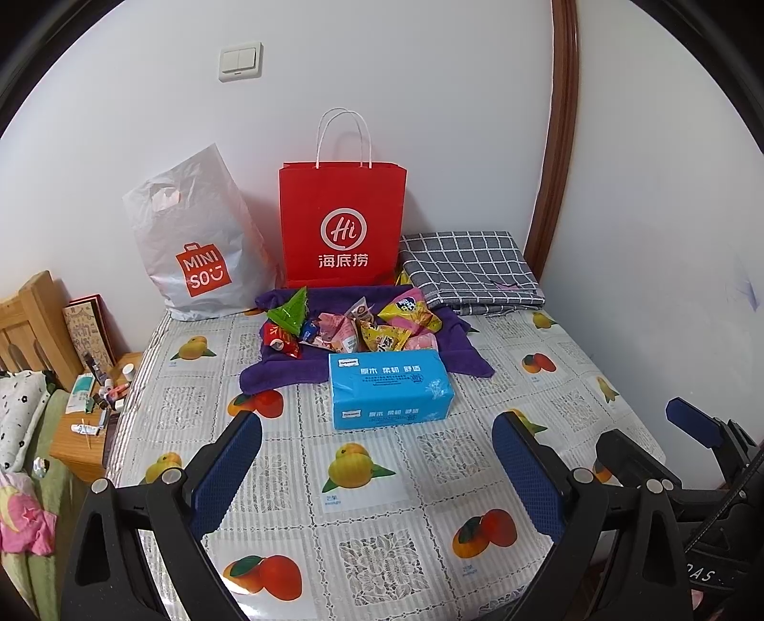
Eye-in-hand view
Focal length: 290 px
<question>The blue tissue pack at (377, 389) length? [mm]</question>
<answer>Maybe 151 mm.</answer>
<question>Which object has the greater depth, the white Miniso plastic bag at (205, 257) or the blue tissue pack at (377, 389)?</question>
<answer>The white Miniso plastic bag, it's more distant.</answer>
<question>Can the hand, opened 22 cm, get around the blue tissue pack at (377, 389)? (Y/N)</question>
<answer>Y</answer>
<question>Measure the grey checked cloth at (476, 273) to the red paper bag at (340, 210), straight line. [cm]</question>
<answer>It's about 34.3 cm.</answer>
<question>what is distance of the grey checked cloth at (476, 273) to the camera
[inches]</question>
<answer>The grey checked cloth at (476, 273) sits about 25.4 in away.</answer>
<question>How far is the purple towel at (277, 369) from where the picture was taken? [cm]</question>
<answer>About 39.9 cm.</answer>
